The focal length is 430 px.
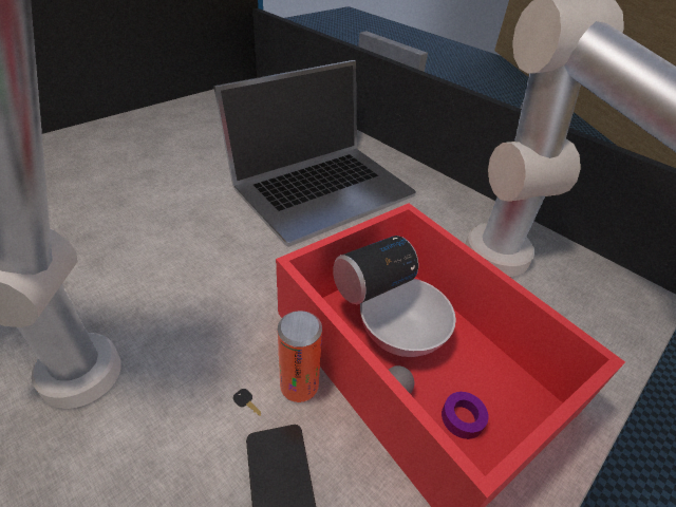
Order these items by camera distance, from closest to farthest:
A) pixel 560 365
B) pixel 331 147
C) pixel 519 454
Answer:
pixel 519 454 < pixel 560 365 < pixel 331 147

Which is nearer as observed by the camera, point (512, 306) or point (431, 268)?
point (512, 306)

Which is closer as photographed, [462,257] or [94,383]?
[94,383]

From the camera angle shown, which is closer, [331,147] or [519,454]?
[519,454]

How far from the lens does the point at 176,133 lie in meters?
1.107

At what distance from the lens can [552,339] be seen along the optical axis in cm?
57.9

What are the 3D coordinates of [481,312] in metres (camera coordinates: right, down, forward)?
(0.222, 0.091, 0.672)

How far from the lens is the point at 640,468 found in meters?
1.473

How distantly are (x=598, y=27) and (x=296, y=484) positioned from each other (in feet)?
2.224

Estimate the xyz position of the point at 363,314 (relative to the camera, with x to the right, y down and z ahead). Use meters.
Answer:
(0.039, 0.091, 0.650)

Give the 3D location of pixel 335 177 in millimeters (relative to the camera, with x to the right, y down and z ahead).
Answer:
(-6, -170, 977)

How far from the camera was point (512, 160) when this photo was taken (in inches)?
26.46

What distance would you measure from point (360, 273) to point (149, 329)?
0.336 metres

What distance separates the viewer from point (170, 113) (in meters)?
1.187

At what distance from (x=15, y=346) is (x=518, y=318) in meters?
0.718

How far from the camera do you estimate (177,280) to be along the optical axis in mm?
733

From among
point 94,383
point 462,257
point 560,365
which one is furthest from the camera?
point 462,257

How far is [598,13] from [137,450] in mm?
801

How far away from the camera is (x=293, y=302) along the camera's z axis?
62.1 centimetres

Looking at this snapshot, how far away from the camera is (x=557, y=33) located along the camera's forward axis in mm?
556

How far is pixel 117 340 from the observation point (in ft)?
2.090

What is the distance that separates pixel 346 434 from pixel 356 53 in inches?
35.19

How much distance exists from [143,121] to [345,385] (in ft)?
3.057
